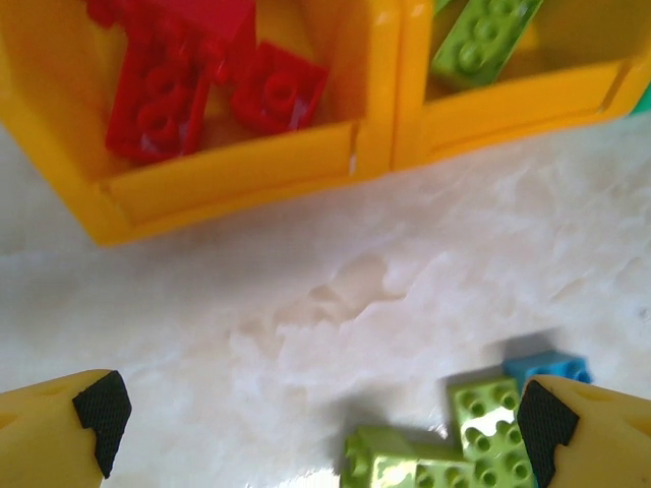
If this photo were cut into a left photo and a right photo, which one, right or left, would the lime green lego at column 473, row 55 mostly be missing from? left
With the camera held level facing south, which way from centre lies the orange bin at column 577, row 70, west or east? west
